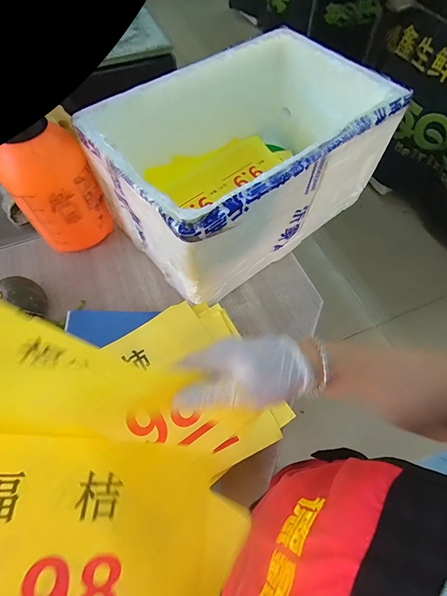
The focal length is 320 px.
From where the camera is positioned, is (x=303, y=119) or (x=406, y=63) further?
(x=406, y=63)

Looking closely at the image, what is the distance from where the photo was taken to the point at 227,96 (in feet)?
2.060

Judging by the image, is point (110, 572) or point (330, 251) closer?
point (110, 572)

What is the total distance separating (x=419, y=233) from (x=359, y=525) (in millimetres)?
1742

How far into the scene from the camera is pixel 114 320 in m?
0.528

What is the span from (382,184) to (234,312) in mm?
1611

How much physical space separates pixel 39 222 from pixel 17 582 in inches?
18.91

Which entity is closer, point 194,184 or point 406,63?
point 194,184

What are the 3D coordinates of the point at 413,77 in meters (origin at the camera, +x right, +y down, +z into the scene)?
(0.894, -1.034, 1.494)

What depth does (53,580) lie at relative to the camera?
0.272m

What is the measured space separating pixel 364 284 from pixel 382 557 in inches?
63.33

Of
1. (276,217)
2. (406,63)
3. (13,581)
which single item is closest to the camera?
(13,581)

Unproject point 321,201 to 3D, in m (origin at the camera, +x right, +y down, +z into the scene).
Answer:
(0.169, -0.167, 0.549)

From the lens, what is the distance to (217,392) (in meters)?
0.253

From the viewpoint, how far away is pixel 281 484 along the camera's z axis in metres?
0.322

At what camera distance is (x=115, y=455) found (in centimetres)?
31.7

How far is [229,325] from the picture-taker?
1.695ft

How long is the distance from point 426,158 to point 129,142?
154.6 cm

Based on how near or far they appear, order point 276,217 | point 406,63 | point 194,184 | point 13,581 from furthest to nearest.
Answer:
point 406,63 > point 194,184 > point 276,217 > point 13,581

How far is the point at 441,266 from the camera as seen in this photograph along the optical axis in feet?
5.095

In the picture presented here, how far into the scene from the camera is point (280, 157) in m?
0.716

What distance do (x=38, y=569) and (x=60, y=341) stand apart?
0.201 m

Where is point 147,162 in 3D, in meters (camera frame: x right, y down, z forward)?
(-0.146, -0.260, 0.611)
